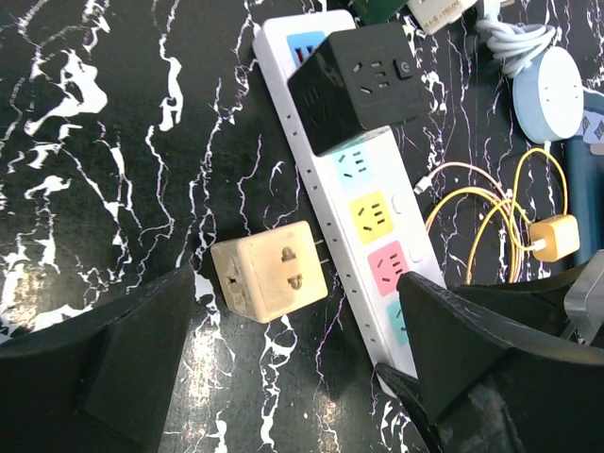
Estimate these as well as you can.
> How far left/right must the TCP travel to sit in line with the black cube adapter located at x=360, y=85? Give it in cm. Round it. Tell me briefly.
About 3 cm right, I think.
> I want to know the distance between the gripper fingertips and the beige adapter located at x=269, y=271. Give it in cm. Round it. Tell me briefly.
About 5 cm straight-line.
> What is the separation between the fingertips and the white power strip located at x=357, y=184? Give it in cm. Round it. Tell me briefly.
Roughly 14 cm.
